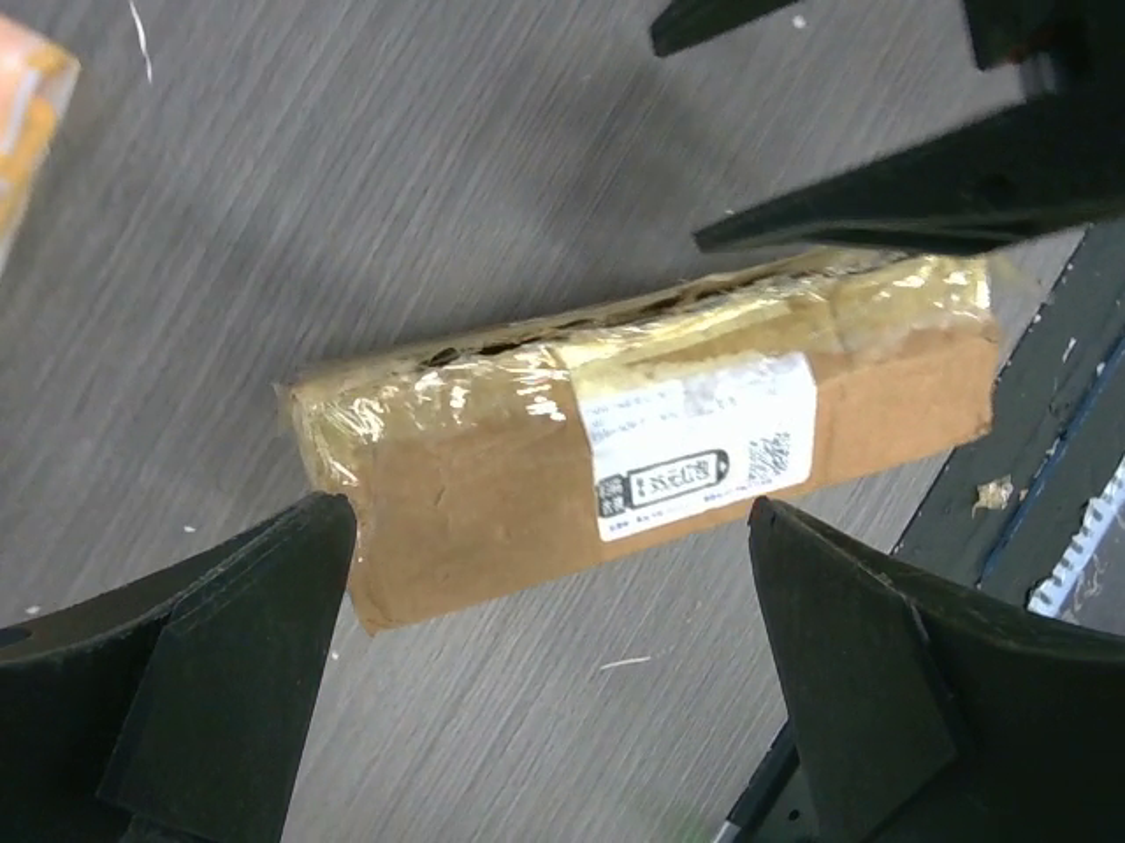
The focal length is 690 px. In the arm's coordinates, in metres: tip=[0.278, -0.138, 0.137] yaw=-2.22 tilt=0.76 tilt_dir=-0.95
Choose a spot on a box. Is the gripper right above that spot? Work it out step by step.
Box: at (514, 457)
Spot straight below the gripper: (506, 466)
Gap right in the image ≈ 0.003 m
Gap up in the image ≈ 0.002 m
Image right, in the arm's axes = (cos(yaw), sin(yaw)) = (cos(-2.22), sin(-2.22)) = (-0.605, -0.797)
Image up, in the arm's axes = (-sin(yaw), cos(yaw)) = (0.797, -0.605)
Move = gap right · image right + gap up · image up = 0.003 · (-0.605, -0.797) + 0.002 · (0.797, -0.605) = (0.000, -0.004) m
Target = tip + move = (0.278, -0.138) + (0.000, -0.004) = (0.278, -0.142) m
Length of the move = √(0.000² + (-0.004)²) = 0.004 m
Lined up (within 0.02 m)? 0.004 < 0.02, so yes
